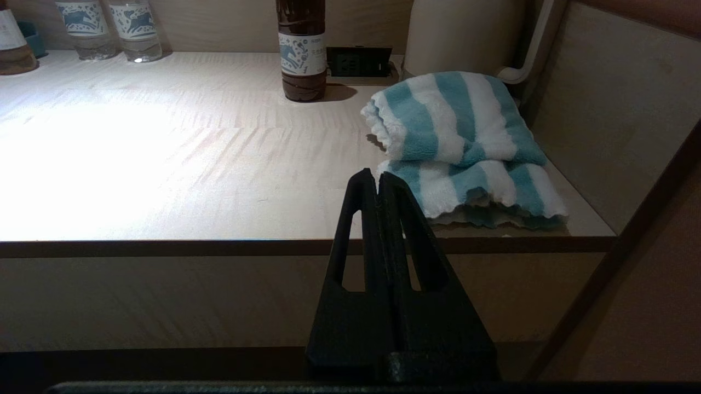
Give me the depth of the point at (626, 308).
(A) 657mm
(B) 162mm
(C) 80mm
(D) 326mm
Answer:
(D)
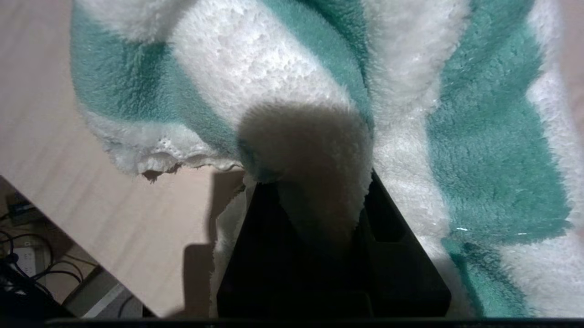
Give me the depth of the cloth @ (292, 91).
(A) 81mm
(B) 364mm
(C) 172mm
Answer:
(A)
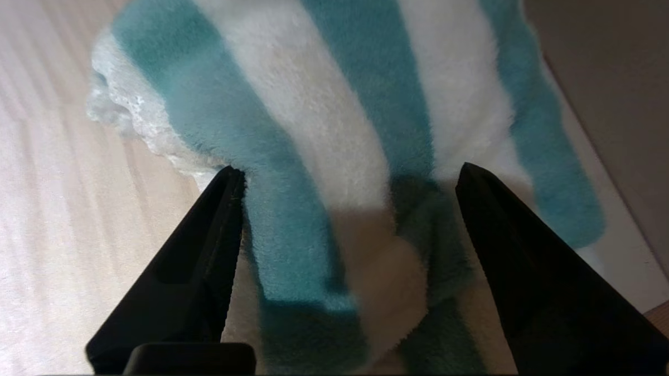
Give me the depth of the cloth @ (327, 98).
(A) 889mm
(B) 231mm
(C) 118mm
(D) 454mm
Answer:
(C)
